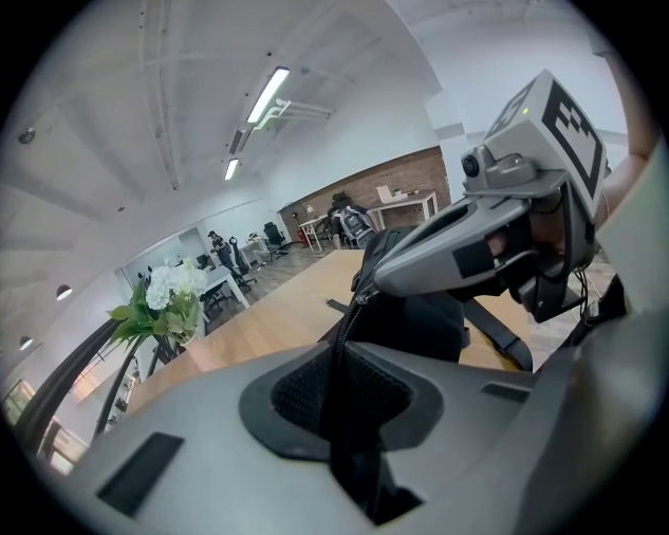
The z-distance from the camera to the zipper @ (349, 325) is 0.122 meters.
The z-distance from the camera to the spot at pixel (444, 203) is 2.242 meters.
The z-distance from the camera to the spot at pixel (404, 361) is 0.073 meters.
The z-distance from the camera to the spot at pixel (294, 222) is 5.100 meters.
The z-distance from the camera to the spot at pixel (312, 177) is 3.607 meters.
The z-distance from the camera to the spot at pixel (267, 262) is 4.627 meters.
